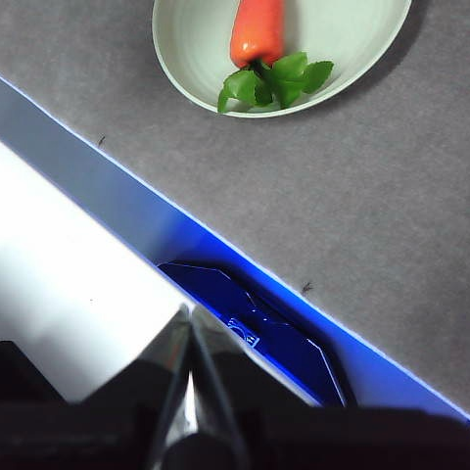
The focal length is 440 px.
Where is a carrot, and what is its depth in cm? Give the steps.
Location: (258, 23)
Endpoints: (232, 34), (283, 34)
Size in the image = 283 - 232 = 51 px
Actual size ~ 3.7 cm
Depth = focal length * actual size / size in the image = 440 * 3.7 / 51 = 31.9 cm
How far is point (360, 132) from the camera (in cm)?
32.4
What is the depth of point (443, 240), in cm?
29.3
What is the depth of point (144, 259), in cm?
36.5
